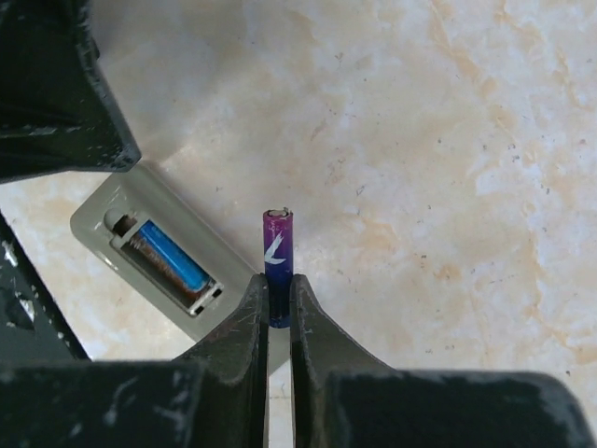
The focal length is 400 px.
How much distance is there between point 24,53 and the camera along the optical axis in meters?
0.100

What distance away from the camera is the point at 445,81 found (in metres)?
0.210

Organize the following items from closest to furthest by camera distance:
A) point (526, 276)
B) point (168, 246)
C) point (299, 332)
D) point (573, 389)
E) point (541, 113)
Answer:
1. point (299, 332)
2. point (168, 246)
3. point (541, 113)
4. point (526, 276)
5. point (573, 389)

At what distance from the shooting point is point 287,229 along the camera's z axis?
0.444ft

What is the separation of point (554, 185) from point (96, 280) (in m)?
0.260

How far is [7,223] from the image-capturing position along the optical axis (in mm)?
206

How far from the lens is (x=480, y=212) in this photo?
22.7 centimetres

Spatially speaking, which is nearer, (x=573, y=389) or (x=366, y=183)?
(x=366, y=183)

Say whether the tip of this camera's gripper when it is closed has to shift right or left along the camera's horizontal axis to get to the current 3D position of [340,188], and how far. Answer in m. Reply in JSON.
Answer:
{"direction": "right", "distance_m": 0.028}

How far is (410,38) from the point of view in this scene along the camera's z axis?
0.204 metres

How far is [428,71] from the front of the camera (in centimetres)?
20.8

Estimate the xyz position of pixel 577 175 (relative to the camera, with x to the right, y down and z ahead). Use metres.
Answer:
(0.158, -0.027, 0.228)

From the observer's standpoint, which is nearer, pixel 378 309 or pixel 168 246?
pixel 168 246

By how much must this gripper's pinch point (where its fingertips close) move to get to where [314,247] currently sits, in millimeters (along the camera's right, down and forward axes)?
(15, -8, 75)

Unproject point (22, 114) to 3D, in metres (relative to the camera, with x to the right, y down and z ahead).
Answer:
(-0.082, -0.032, 0.118)

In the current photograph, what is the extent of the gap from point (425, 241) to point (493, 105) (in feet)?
0.265

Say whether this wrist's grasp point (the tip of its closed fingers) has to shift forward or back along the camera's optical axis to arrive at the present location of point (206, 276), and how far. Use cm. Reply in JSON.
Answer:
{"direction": "forward", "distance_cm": 5.2}

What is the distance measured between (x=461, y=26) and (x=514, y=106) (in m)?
0.051

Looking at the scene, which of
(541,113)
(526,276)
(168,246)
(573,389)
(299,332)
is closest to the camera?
(299,332)

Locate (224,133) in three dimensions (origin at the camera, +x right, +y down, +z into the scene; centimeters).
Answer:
(-3.8, -4.6, 20.6)

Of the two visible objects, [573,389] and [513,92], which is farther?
[573,389]

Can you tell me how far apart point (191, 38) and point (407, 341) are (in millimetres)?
203

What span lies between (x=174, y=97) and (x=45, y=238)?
10.1 centimetres

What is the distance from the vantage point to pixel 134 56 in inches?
7.65

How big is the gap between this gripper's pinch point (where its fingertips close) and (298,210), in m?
0.075

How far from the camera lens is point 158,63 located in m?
0.196

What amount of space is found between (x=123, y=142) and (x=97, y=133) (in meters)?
0.012
